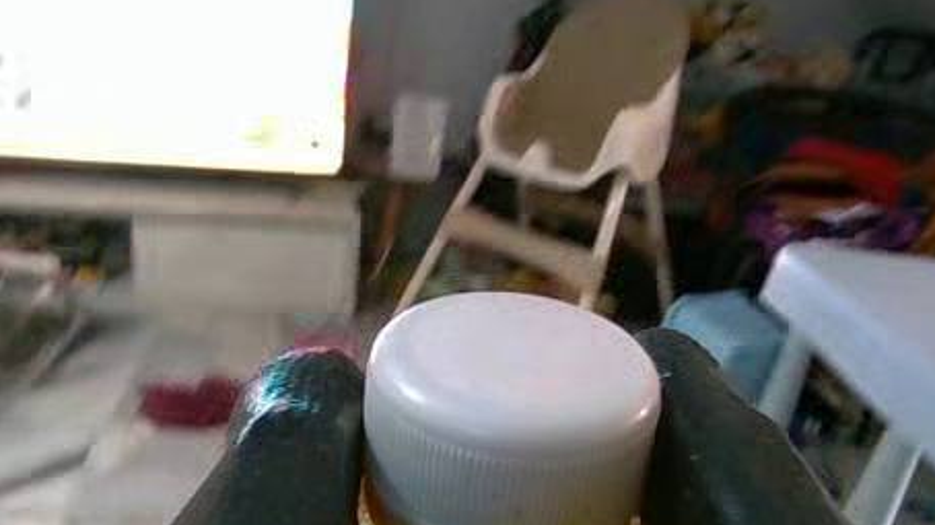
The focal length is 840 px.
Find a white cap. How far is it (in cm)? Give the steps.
Pixel: (511, 402)
Opposite edges: (364, 423), (647, 453)
Size in pixels = √((647 - 364)² + (453 - 423)²) = 285 px
Physical size ≈ 2.5 cm
Depth = focal length × physical size / size in pixels = 840 × 2.5 / 285 = 7.4 cm
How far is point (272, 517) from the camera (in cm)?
6.2
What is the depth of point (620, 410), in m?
0.073
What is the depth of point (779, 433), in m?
0.073
